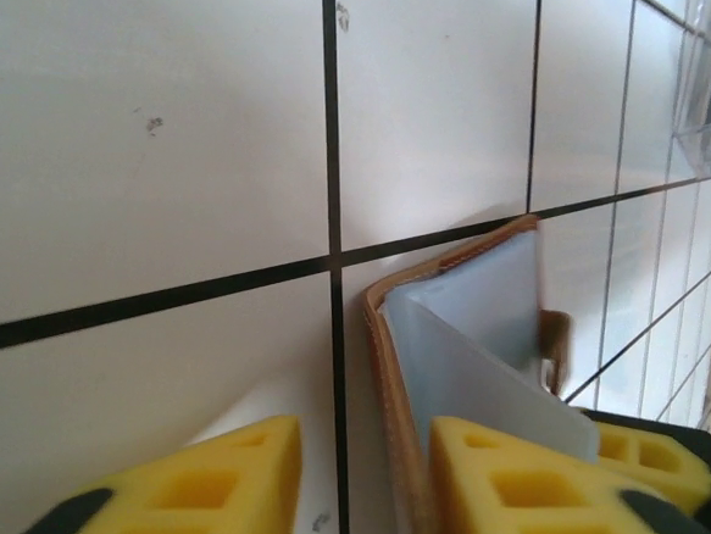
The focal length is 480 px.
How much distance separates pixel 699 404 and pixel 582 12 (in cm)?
54.4

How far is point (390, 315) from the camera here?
0.133 meters

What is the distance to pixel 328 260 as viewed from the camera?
11.6cm

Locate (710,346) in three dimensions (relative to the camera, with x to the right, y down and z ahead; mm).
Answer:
(414, 93, 554)

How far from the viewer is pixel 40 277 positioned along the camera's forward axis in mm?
75

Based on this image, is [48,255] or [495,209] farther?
[495,209]

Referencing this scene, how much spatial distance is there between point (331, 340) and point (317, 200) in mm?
35

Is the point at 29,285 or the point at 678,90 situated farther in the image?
the point at 678,90

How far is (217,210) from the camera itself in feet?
0.309

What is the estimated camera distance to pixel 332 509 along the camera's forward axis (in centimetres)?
13.1

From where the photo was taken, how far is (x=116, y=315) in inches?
3.29

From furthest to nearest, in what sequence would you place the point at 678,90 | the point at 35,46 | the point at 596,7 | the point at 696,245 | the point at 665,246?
1. the point at 696,245
2. the point at 665,246
3. the point at 678,90
4. the point at 596,7
5. the point at 35,46

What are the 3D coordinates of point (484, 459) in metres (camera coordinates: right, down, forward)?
(0.019, 0.029, 0.072)

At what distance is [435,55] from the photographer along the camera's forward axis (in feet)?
0.436

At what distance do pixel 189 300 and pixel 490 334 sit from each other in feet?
0.382

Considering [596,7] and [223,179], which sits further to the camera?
[596,7]

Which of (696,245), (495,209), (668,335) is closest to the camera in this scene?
(495,209)

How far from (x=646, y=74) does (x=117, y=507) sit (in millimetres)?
306

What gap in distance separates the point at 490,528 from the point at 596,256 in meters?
0.221

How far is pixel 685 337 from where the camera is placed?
1.449 feet

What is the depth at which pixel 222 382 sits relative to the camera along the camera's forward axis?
10.1 centimetres

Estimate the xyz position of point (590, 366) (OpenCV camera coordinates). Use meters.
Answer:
(0.130, 0.055, 0.264)

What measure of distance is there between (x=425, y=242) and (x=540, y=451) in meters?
0.077
